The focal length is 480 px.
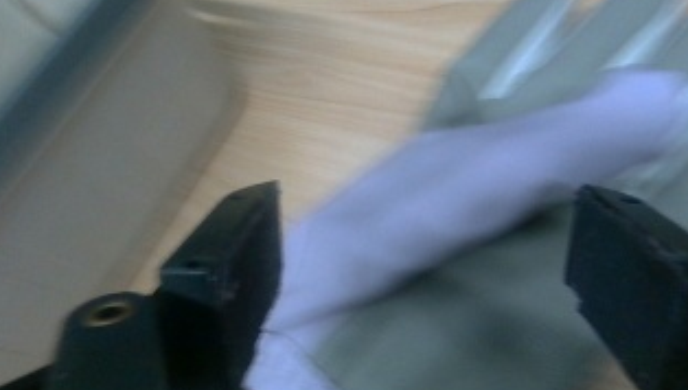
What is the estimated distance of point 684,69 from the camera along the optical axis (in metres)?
0.157

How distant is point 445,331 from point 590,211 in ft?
0.162

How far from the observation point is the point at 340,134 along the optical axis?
8.51 inches

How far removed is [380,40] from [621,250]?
183mm

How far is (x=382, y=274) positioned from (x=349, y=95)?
122mm

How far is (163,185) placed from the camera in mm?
216

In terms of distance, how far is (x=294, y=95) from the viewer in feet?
0.779

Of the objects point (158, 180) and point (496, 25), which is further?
point (158, 180)

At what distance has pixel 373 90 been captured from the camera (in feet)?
0.727

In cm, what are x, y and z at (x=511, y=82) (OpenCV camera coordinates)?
(6.4, -4.3, 17.7)

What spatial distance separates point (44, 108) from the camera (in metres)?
0.160

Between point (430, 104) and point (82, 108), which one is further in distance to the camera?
point (430, 104)

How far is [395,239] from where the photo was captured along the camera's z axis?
122 millimetres

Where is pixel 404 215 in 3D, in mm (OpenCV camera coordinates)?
(16, 5, 121)

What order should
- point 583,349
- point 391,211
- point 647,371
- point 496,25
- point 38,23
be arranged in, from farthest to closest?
point 38,23 > point 496,25 > point 391,211 > point 583,349 > point 647,371

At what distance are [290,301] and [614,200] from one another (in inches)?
3.64

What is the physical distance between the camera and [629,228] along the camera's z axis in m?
0.075
